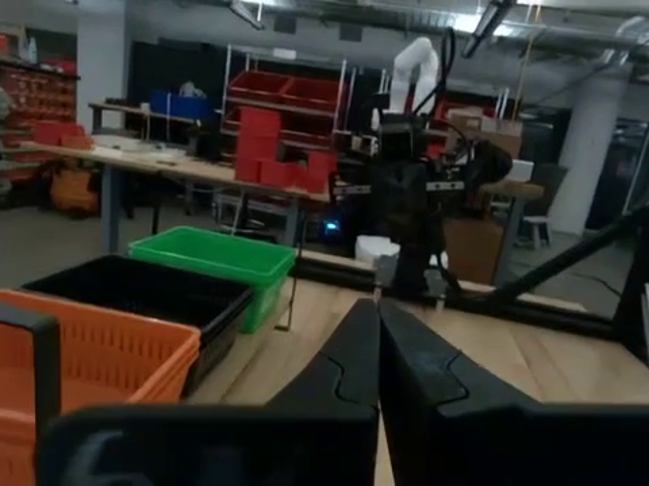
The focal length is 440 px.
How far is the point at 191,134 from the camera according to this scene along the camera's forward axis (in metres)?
3.302

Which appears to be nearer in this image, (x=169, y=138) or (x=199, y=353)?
(x=199, y=353)

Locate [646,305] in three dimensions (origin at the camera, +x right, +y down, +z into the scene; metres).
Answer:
(0.518, 0.101, 0.676)

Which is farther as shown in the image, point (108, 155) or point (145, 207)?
point (145, 207)

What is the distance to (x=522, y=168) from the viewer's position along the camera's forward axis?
2.222m

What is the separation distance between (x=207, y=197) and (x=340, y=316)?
355.7 centimetres

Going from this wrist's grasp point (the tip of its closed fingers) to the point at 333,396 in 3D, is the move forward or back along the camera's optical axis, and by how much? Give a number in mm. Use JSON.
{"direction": "back", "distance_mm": 48}

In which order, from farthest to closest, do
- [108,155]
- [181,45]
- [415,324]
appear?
1. [181,45]
2. [108,155]
3. [415,324]

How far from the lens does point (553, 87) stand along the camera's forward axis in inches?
170.37

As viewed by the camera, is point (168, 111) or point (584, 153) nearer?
point (168, 111)

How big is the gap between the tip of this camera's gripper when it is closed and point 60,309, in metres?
0.289

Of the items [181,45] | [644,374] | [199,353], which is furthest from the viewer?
[181,45]

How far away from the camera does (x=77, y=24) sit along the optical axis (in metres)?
4.453

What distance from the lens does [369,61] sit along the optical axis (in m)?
4.317

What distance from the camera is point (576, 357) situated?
24.91 inches

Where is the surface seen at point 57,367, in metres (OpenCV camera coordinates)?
(-0.101, 0.047, 0.168)

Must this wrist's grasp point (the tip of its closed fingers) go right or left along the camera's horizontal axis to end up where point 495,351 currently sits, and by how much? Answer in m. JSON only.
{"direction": "right", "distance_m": 0.230}

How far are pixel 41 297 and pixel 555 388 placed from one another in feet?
1.826

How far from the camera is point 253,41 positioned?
4.404 metres

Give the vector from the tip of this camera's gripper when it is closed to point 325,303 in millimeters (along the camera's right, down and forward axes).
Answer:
(-13, 75, 588)

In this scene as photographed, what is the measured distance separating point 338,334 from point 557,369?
2.013 ft

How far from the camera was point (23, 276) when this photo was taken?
268.1 centimetres

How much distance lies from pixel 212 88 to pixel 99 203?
1598 mm

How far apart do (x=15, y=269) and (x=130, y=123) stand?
68.27 inches

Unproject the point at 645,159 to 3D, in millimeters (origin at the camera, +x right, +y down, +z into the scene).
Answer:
(3232, -837, 4252)

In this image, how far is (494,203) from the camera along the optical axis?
8.819 feet

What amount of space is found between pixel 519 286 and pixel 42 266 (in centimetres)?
301.0
